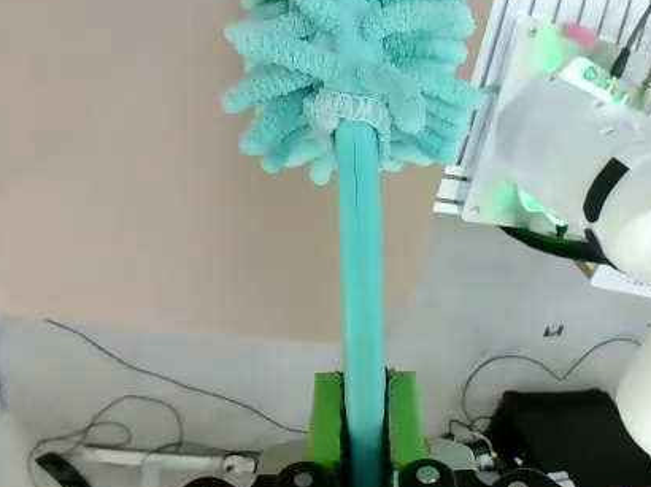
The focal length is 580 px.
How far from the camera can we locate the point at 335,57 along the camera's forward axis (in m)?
0.12

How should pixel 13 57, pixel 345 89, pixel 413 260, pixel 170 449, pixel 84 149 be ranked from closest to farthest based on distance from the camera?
pixel 345 89
pixel 13 57
pixel 84 149
pixel 413 260
pixel 170 449

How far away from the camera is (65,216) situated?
43.8cm

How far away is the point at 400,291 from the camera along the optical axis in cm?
52.1

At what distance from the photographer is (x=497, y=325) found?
5.661 ft

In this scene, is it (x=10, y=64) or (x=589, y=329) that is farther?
(x=589, y=329)

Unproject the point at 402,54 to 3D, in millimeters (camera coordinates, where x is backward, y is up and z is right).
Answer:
(-131, 45, 18)

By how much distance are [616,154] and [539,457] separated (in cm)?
148.5

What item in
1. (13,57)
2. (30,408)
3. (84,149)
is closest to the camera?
(13,57)

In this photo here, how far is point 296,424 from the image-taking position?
1.87 metres

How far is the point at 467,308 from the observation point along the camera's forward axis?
5.488 ft

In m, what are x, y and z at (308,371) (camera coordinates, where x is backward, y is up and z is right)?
(-1.770, -0.401, -0.053)

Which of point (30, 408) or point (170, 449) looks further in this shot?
point (170, 449)

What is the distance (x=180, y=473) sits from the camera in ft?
6.12

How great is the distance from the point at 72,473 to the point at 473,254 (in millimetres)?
1602

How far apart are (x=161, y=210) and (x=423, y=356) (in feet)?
4.67

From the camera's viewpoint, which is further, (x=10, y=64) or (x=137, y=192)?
(x=137, y=192)

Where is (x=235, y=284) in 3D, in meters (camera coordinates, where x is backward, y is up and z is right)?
(-0.493, -0.036, -0.077)

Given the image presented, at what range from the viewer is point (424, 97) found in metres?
0.14

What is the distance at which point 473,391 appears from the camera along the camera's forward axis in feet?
6.12

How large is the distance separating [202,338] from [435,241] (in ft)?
2.39

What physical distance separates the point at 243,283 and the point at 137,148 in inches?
5.86

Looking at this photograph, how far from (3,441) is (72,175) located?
1849mm
